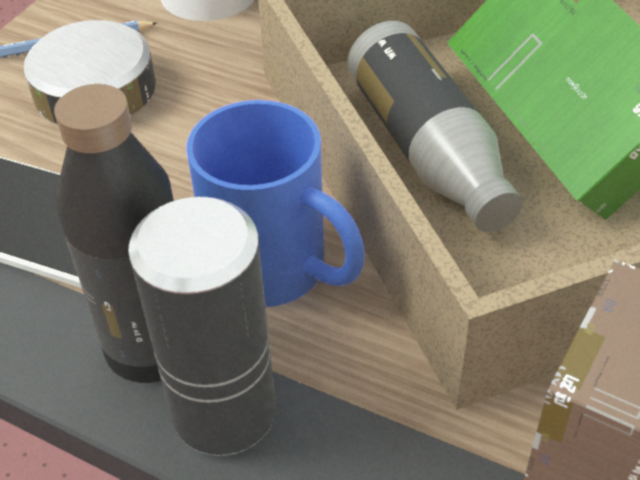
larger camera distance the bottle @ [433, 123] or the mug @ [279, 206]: the bottle
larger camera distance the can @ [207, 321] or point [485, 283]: point [485, 283]
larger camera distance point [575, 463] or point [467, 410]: point [467, 410]
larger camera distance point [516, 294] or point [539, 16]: point [539, 16]
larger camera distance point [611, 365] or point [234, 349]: point [234, 349]
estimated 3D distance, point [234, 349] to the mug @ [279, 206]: 9.6cm
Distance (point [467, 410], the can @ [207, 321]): 16.4cm
